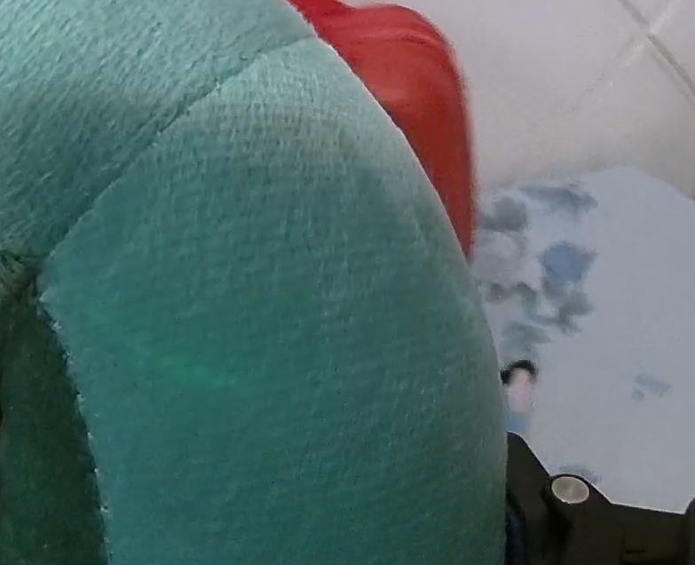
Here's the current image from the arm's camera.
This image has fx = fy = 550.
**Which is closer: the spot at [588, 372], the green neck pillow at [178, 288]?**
The green neck pillow at [178, 288].

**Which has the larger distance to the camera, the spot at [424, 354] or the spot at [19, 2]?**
The spot at [424, 354].

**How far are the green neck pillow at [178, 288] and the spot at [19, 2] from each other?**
40 mm.

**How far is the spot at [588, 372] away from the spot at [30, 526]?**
405 mm.

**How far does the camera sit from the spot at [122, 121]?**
56 mm.

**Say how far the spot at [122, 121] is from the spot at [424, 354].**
47 mm.

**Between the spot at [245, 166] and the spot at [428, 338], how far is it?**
32 mm.

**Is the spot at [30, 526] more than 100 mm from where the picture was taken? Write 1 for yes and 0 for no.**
0

